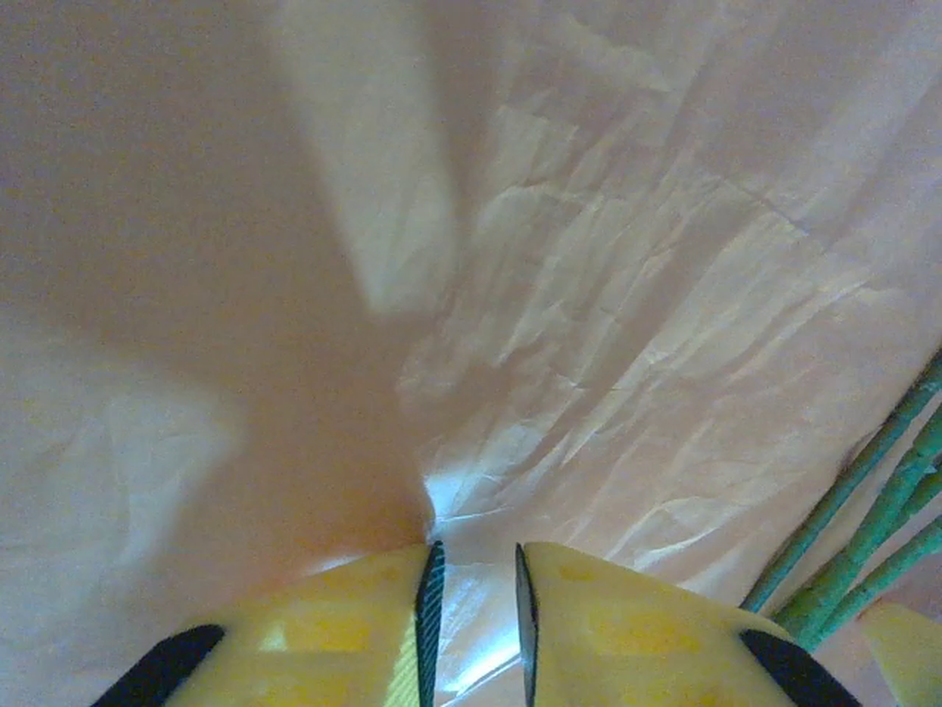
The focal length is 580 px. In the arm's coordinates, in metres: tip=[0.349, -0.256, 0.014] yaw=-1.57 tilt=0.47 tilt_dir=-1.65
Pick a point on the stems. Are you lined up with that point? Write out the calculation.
Stems: pixel (879, 525)
Going straight down, the gripper lands at: (477, 534)
Offset right in the picture: about 0.115 m
Offset up in the picture: about -0.044 m
Picture right, in the arm's axes = (cos(yaw), sin(yaw)) = (cos(-1.57), sin(-1.57)) = (0.001, -1.000)
Picture up, in the arm's axes = (-sin(yaw), cos(yaw)) = (1.000, 0.001)
Move = offset right * picture right + offset up * picture up = 0.115 * (0.001, -1.000) + (-0.044) * (1.000, 0.001) = (-0.044, -0.115) m
Goal = tip + move = (0.349, -0.256) + (-0.044, -0.115) = (0.305, -0.371) m
Length of the move = sqrt((-0.044)^2 + (-0.115)^2) = 0.123 m
Lined up (within 0.02 m)? 0.123 >= 0.02, so no
